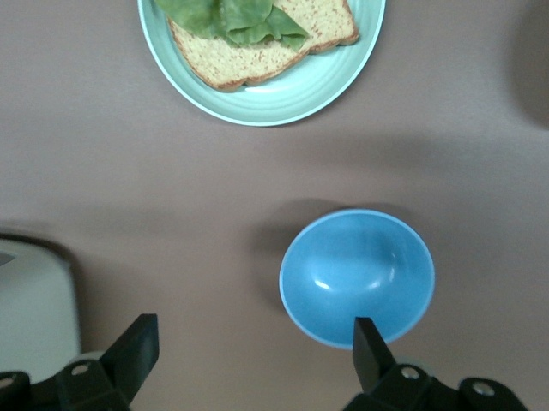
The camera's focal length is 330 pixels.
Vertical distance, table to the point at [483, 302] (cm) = 0.0
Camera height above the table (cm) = 32.4
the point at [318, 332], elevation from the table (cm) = 5.0
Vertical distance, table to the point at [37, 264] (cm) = 4.0
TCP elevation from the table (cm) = 18.2
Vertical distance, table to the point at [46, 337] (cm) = 6.2
